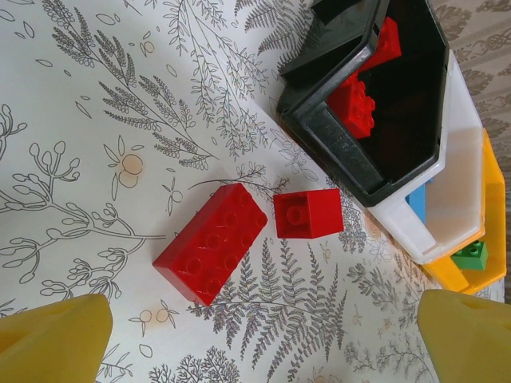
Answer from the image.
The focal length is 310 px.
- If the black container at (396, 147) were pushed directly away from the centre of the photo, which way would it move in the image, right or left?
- right
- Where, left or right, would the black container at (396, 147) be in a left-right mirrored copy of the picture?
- left
